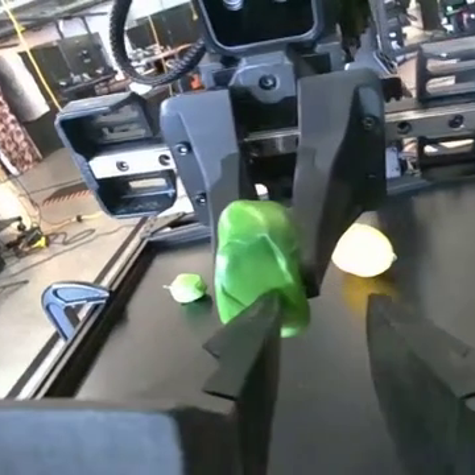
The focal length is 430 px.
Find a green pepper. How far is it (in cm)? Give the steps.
Location: (257, 256)
Endpoints: (215, 268), (298, 268)
Size in the image = 298 - 215 = 83 px
True size ≈ 2.1 cm
Depth = focal length · true size / size in the image = 430 · 2.1 / 83 = 10.9 cm
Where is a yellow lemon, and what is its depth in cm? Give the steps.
Location: (363, 257)
Endpoints: (355, 273), (377, 230)
Size in the image = √((377 - 355)² + (273 - 230)²) = 48 px
True size ≈ 4.8 cm
Depth = focal length · true size / size in the image = 430 · 4.8 / 48 = 43.0 cm
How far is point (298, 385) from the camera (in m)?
0.33
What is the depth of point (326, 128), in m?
0.14
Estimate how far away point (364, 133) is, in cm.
15.2
